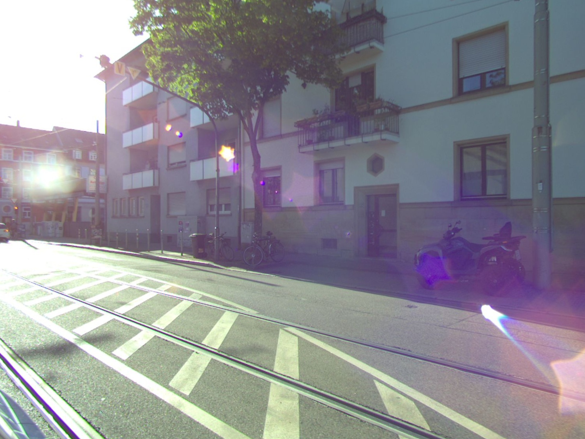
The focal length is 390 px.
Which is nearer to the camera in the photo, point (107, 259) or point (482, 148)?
point (482, 148)

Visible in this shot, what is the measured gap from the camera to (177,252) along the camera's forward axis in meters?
19.9

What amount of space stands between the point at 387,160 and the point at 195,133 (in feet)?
40.9

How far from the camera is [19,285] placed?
10120 millimetres

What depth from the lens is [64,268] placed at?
13947 millimetres

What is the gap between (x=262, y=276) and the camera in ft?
38.8

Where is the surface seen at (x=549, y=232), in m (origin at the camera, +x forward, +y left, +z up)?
(8.00, -5.49, -0.26)

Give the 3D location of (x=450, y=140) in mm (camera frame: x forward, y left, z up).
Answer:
(11525, -4804, 2332)

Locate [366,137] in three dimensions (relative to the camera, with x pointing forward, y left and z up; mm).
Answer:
(12634, -2450, 2618)

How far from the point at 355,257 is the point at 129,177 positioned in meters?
18.9

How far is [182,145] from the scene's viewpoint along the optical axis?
23127 mm

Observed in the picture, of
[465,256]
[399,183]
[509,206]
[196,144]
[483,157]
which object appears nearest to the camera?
[465,256]

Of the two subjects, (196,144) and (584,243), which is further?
(196,144)

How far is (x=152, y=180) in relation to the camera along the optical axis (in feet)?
80.9

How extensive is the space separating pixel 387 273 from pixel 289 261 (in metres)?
4.60

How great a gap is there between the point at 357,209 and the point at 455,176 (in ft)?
12.4

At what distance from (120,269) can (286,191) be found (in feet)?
22.7

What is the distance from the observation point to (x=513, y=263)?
8.31 meters

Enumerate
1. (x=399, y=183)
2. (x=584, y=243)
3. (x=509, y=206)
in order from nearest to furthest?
(x=584, y=243), (x=509, y=206), (x=399, y=183)

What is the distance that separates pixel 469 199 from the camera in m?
11.4

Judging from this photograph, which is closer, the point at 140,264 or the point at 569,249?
the point at 569,249

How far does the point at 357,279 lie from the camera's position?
10728mm

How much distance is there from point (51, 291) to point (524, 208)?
11.8 meters
